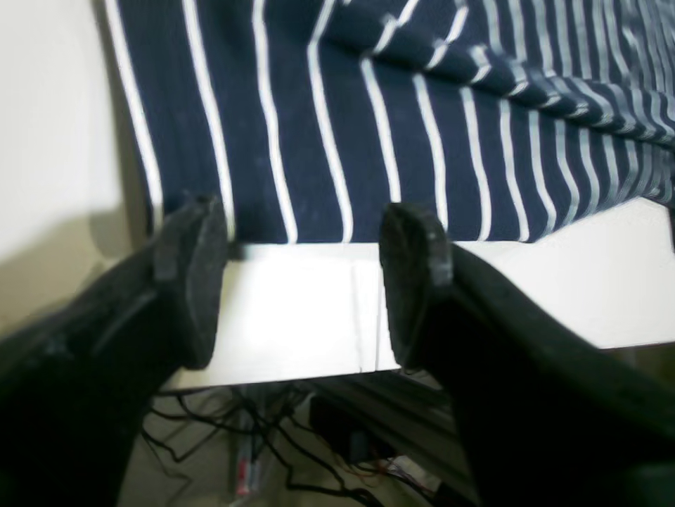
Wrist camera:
camera-nearest of the point at (602,122) and the point at (18,47) ... point at (18,47)
the point at (330,227) camera range (mm) ... 177
the point at (244,153) depth (mm) ... 161
which farther the point at (250,235) vs the point at (522,275) ... point at (522,275)
sensor-to-point at (46,191) distance (mm) ... 127
